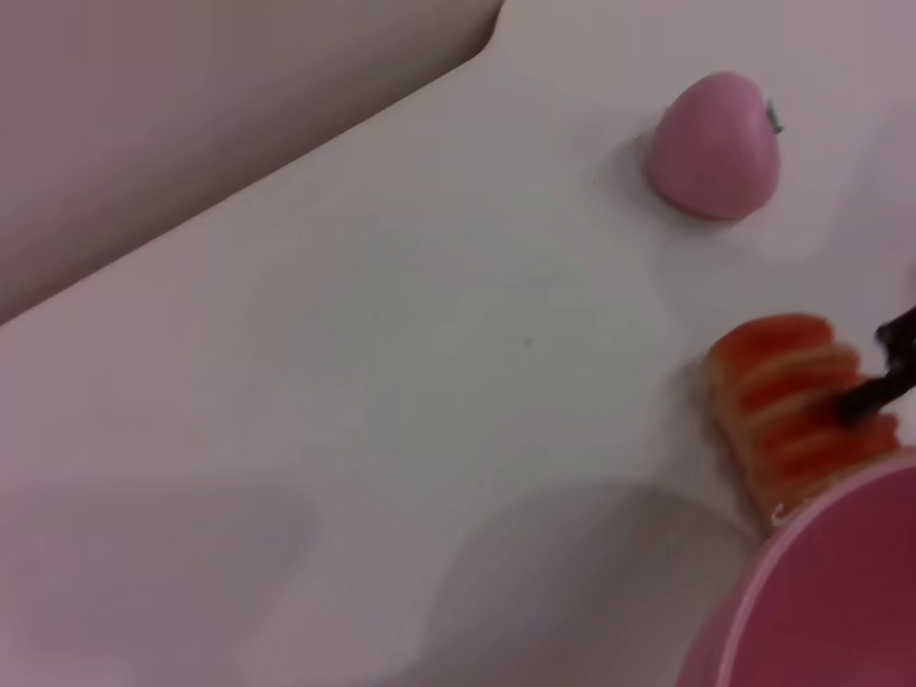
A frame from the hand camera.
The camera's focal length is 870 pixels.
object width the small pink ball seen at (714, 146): 61mm
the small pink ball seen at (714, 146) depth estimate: 391mm
